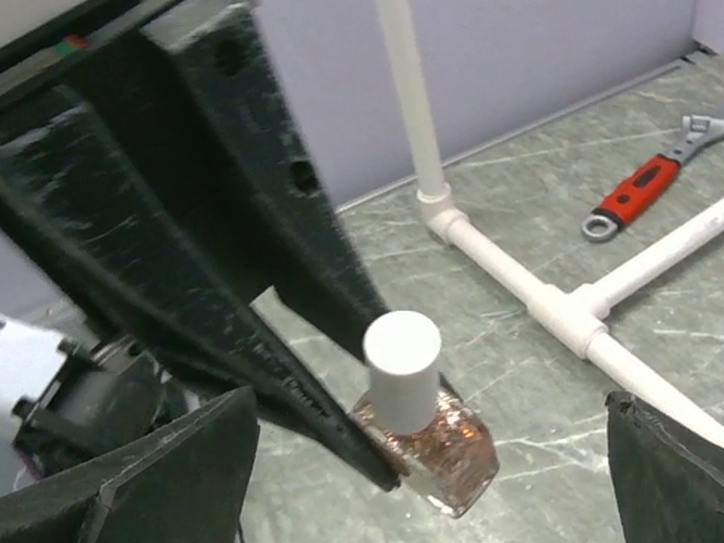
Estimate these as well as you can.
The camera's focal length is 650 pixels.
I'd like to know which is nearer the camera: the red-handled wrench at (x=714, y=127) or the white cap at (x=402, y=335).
The white cap
